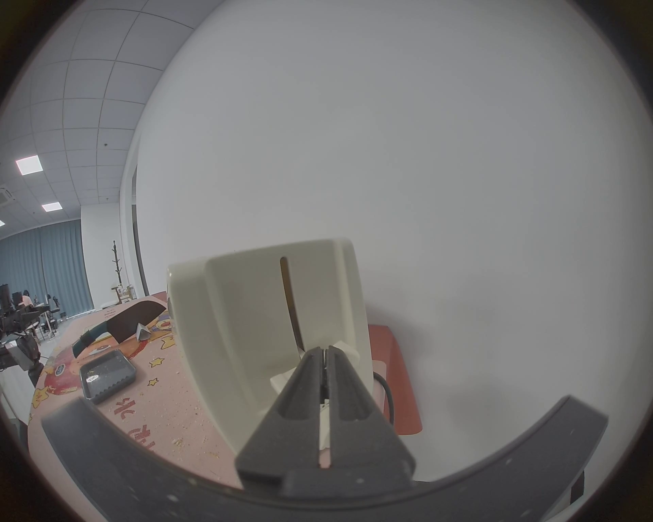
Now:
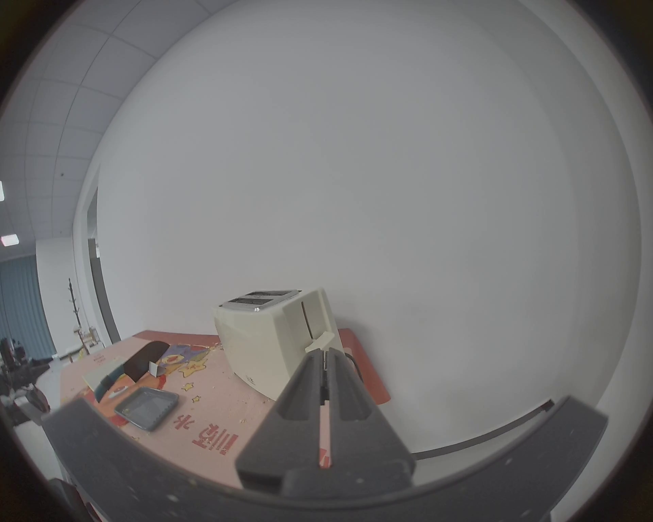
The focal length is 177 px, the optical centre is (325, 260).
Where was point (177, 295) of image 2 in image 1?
[191, 255]
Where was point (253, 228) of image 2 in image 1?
[268, 169]
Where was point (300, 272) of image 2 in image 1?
[325, 229]
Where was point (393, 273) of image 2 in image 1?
[473, 246]
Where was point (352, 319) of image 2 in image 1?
[394, 312]
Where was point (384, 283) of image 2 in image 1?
[455, 260]
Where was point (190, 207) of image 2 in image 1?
[206, 154]
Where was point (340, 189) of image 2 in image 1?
[393, 107]
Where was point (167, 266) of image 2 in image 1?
[184, 223]
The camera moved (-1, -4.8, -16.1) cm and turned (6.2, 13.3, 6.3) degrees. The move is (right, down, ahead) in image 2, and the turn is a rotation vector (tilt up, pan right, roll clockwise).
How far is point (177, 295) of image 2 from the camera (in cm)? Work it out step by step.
Same point in image 1: (191, 255)
Lens distortion: too large to triangulate
Depth by eye ≈ 59.8 cm
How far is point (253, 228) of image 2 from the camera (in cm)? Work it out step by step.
Same point in image 1: (268, 169)
Lens distortion: too large to triangulate
Depth by eye ≈ 47.6 cm
